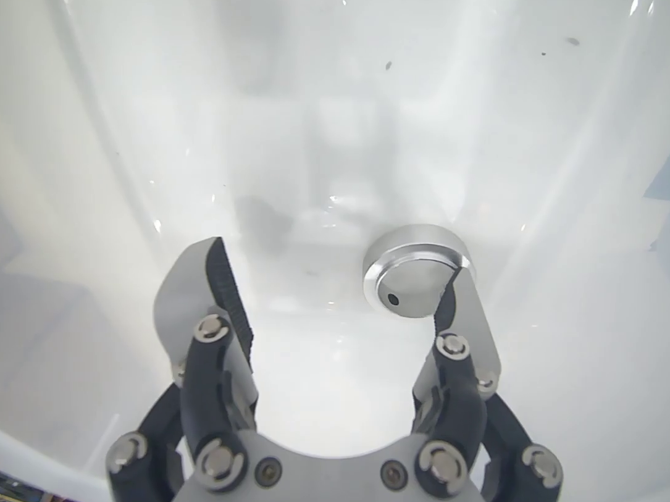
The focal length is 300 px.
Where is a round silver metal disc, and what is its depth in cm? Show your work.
Pixel: (409, 266)
Opposite edges: (374, 306), (451, 232)
Size in pixels = √((451 − 374)² + (306 − 232)²) = 107 px
Real size ≈ 4.8 cm
Depth = focal length × real size ÷ size in pixels = 300 × 4.8 ÷ 107 = 13.5 cm
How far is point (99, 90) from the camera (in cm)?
10.2
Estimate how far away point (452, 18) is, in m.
0.080
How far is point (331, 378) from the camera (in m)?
0.220
